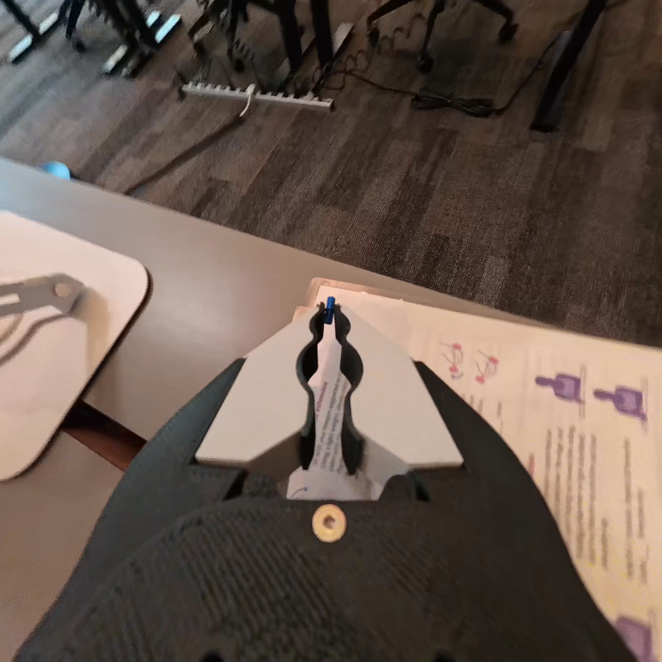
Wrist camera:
depth of the spot at 37,80
Answer:
Approx. 1.841 m
how far apart the spot at 31,8 and the spot at 127,232
Answer:
Approx. 3.804 m
What's the depth to the spot at 325,371?
Answer:
Approx. 0.168 m
Is the distance from the camera to the spot at 127,232 greater than the distance to the spot at 267,4?
Answer:
No
